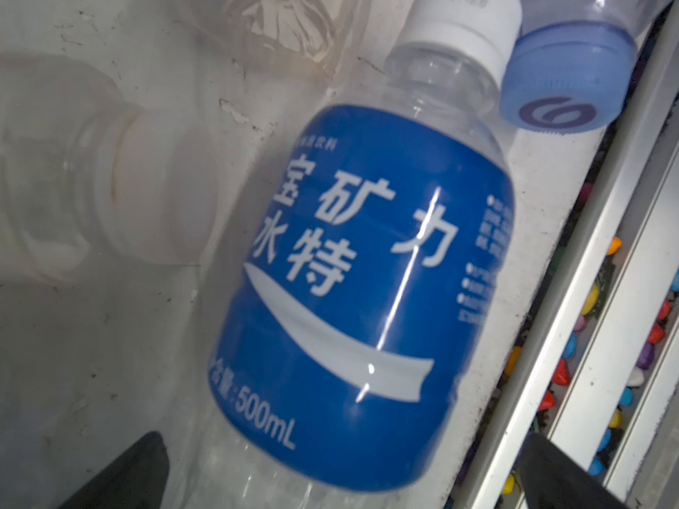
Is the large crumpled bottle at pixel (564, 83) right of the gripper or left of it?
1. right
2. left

1

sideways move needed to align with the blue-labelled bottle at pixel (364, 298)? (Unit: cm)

Right by 0.3 cm

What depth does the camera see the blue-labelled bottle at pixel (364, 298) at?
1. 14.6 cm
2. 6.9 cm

2

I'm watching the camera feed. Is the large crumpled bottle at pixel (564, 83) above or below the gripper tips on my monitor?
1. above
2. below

1

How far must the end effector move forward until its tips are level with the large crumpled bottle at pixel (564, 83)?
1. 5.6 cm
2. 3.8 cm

2

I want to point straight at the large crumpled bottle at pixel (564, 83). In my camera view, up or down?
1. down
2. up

2

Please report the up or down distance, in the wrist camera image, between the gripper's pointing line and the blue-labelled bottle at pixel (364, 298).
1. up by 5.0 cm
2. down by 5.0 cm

1

